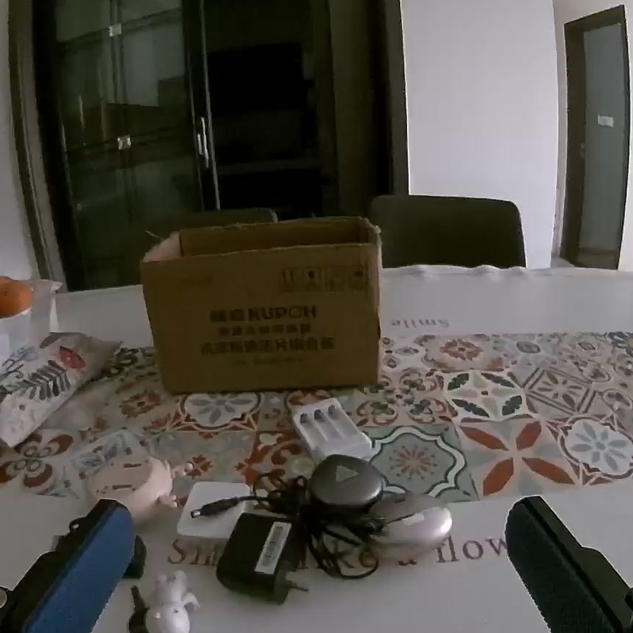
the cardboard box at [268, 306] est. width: 222 mm
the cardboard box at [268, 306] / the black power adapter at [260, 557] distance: 235 mm
